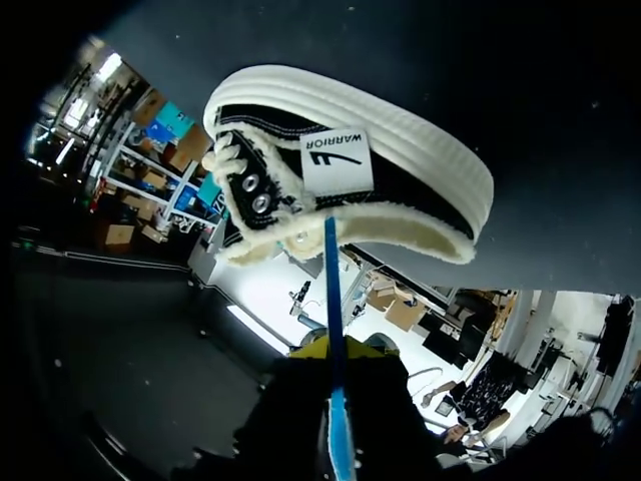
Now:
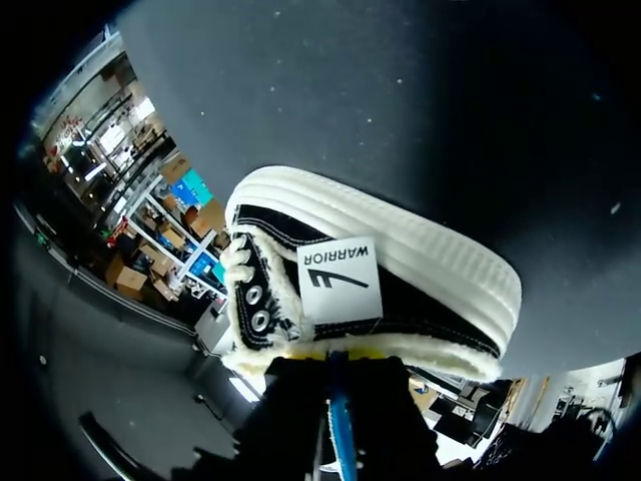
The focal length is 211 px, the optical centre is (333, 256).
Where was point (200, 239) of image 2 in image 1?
[182, 174]
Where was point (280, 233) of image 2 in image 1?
[272, 125]
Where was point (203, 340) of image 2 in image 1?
[197, 273]
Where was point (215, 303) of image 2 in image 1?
[204, 233]
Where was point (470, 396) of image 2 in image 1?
[456, 314]
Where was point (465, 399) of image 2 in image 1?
[452, 317]
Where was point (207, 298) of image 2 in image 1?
[196, 230]
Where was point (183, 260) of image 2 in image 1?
[167, 198]
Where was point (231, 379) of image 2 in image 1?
[229, 307]
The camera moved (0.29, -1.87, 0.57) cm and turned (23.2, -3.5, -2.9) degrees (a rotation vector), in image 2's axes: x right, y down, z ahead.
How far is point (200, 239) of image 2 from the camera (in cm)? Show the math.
In image 1: (182, 174)
Lens distortion: too large to triangulate
Depth by eye ~ 258.6 cm
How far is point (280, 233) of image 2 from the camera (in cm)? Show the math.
In image 1: (272, 125)
Lens distortion: too large to triangulate
Depth by eye ~ 12.4 cm
